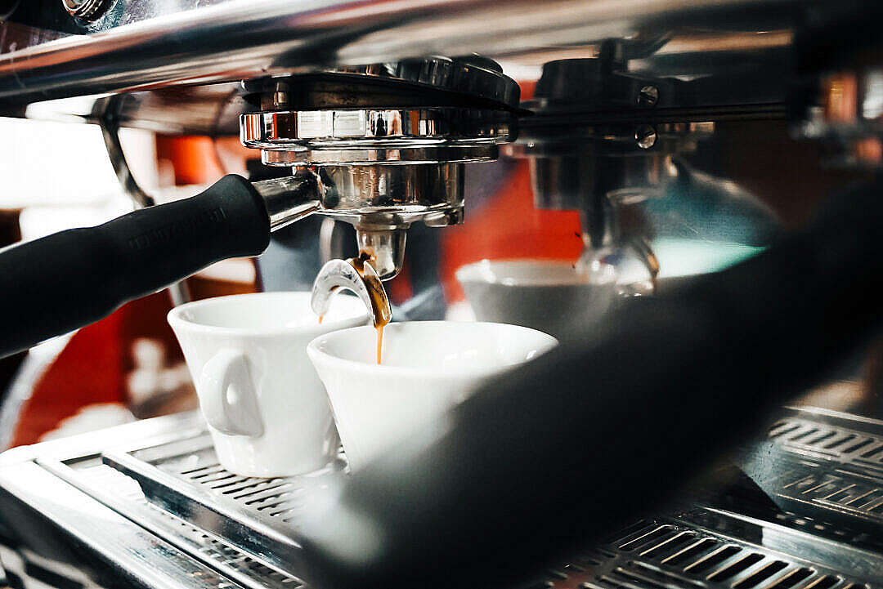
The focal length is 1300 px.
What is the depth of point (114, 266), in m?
0.327
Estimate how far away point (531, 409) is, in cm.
28.3
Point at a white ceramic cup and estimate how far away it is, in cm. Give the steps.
Location: (410, 374)
Edges: (331, 400), (552, 336)
Size in pixels = √((552 - 331)² + (400 - 336)²) = 230 px
Real size ≈ 6.7 cm
Depth = focal length · real size / size in pixels = 1300 · 6.7 / 230 = 37.9 cm
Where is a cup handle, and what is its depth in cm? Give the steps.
Location: (230, 395)
Edges: (217, 353), (241, 435)
Size in pixels = √((241 - 217)² + (435 - 353)²) = 85 px
Real size ≈ 2.8 cm
Depth = focal length · real size / size in pixels = 1300 · 2.8 / 85 = 42.8 cm
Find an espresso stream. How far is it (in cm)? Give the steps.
Location: (375, 299)
Edges: (361, 252), (379, 363)
Size in pixels = √((379 - 361)² + (363 - 252)²) = 112 px
Real size ≈ 3.5 cm
Depth = focal length · real size / size in pixels = 1300 · 3.5 / 112 = 40.6 cm
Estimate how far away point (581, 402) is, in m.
0.282
